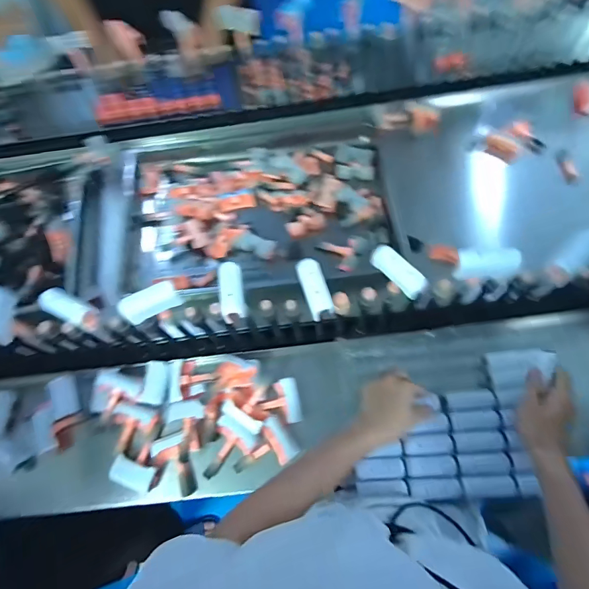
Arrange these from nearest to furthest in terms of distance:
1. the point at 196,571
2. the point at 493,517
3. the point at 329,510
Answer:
the point at 196,571 < the point at 329,510 < the point at 493,517

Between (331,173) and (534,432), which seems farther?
(331,173)

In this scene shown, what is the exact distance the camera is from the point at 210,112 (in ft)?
3.20

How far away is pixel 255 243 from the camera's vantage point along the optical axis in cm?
81.4

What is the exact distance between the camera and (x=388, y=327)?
28.19 inches

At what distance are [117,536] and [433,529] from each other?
0.74 metres

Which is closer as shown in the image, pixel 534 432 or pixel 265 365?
pixel 534 432

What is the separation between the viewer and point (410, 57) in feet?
2.91

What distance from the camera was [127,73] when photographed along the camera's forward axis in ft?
2.78

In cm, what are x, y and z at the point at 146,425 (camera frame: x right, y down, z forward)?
(-27.0, 24.0, 69.7)

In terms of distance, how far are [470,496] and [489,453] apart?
7.3cm

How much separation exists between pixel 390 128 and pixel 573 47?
46.2cm

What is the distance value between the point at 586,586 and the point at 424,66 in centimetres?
99.0

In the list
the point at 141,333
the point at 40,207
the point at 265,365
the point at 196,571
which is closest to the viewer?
the point at 196,571

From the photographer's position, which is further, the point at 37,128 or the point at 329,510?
the point at 37,128

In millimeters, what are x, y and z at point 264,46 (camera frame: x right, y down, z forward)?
(-66, -542, 835)

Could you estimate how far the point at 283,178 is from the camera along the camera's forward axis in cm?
86.7

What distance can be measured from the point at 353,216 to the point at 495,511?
3.733ft

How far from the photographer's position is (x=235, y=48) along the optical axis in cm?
85.1

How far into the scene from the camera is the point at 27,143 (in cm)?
105.1

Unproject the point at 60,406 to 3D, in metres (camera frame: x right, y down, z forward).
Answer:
(-0.432, 0.207, 0.705)

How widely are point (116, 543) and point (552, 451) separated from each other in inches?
36.20

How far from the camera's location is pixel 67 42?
30.00 inches
